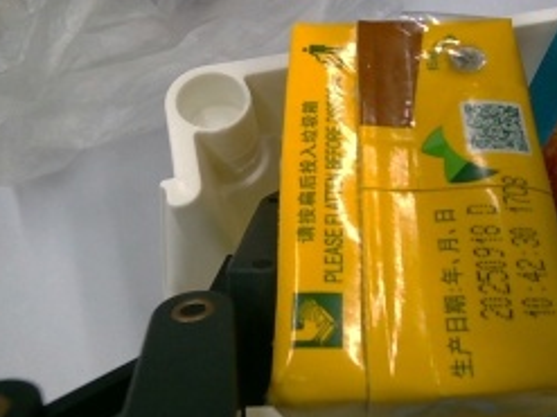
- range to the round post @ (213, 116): 117 mm
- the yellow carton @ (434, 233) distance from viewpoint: 70 mm
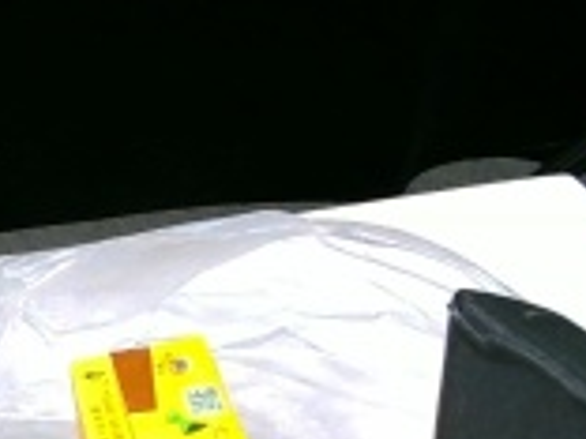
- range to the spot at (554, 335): 93 mm
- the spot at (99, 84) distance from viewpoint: 1193 mm
